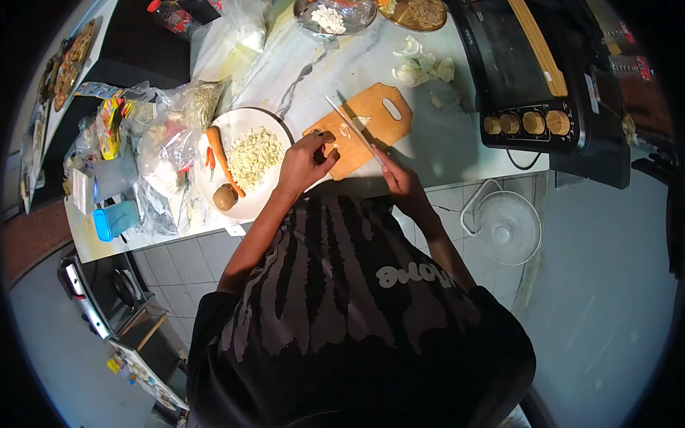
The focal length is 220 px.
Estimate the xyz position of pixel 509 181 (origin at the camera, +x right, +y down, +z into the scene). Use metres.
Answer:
(1.372, -0.283, 1.449)

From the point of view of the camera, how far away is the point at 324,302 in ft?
0.683

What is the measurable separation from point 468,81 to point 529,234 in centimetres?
105.4

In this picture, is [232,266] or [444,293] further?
[232,266]

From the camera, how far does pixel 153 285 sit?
161.1cm

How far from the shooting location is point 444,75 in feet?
1.365

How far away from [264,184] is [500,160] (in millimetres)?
626

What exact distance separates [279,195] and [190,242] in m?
1.674

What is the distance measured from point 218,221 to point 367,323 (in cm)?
48.8

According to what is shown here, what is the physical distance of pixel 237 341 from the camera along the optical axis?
0.178 meters

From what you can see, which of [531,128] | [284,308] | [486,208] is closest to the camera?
[284,308]

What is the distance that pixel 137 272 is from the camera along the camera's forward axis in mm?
1568

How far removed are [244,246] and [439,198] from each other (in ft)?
4.604

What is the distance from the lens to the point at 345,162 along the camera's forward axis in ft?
1.567

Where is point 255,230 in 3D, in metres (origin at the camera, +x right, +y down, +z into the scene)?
(-0.170, 0.032, 0.415)

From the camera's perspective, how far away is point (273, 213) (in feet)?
1.386

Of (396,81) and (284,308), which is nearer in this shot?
(284,308)

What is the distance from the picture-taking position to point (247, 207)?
1.653ft

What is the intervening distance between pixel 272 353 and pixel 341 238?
178 millimetres

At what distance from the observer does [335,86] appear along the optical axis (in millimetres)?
440

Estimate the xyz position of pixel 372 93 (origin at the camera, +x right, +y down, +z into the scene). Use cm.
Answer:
(6.3, -26.0, 43.1)

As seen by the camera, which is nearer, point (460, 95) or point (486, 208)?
point (460, 95)

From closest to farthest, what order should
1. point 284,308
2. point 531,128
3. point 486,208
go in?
1. point 284,308
2. point 531,128
3. point 486,208
